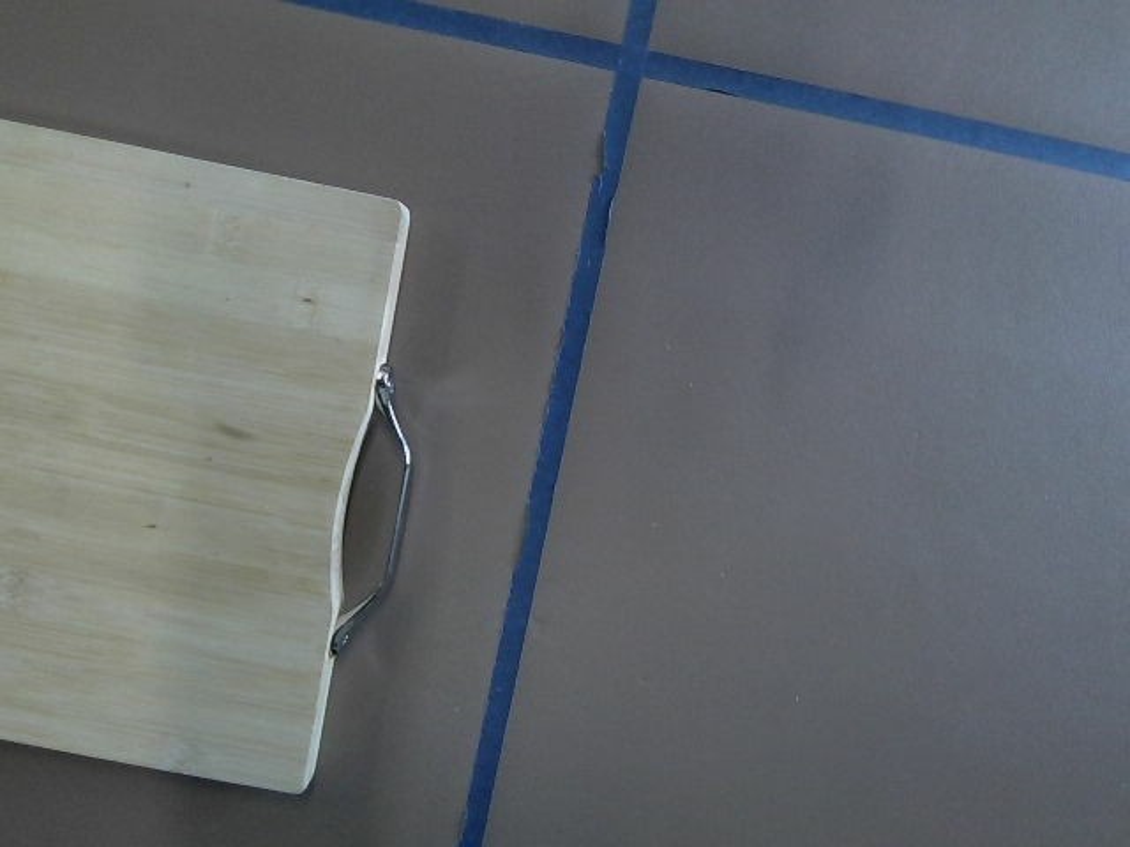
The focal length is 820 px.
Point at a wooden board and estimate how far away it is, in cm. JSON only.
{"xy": [198, 307], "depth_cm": 31.2}
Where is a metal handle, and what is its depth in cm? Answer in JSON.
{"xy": [385, 389], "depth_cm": 32.5}
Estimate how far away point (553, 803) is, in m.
0.346
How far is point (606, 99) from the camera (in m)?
0.320
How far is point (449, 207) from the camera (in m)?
0.323
